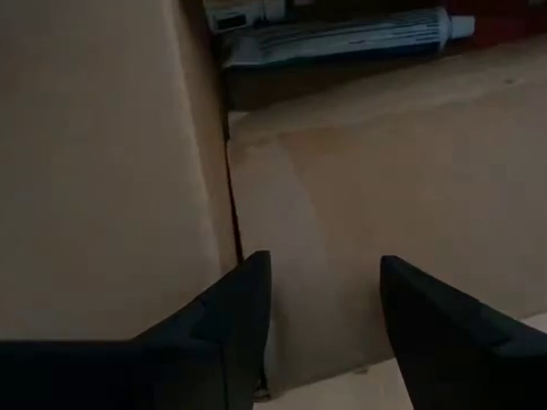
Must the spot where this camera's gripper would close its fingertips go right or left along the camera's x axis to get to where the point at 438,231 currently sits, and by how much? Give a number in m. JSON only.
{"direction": "right", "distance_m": 0.037}

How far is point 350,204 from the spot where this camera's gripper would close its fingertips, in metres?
0.026

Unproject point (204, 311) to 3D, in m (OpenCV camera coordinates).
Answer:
(-0.013, 0.020, 0.070)

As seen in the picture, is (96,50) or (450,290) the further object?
(96,50)

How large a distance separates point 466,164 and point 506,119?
22mm

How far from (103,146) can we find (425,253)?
0.335 feet

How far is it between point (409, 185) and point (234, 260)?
0.062m

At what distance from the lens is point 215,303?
0.242 feet

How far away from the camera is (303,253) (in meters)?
0.119

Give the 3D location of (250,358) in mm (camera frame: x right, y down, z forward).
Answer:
(-5, 34, 82)

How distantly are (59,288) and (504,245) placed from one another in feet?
0.434

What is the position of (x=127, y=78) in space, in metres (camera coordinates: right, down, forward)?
(-0.043, -0.037, 0.110)

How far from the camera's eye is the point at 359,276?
115 mm

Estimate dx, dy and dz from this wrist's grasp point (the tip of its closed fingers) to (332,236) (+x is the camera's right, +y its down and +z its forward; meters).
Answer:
(0.003, -0.009, 0.011)

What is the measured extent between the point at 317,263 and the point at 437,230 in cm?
4.0

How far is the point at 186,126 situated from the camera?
0.109 meters

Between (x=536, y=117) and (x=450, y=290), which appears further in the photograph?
(x=536, y=117)

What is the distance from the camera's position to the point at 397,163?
0.124 metres

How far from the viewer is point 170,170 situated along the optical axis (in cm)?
10.8

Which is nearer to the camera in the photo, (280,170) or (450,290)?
(450,290)

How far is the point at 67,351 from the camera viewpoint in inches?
1.43

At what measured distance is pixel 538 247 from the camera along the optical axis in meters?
0.111

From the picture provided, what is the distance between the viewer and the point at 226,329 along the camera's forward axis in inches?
2.53

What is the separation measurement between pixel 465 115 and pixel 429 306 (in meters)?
0.080
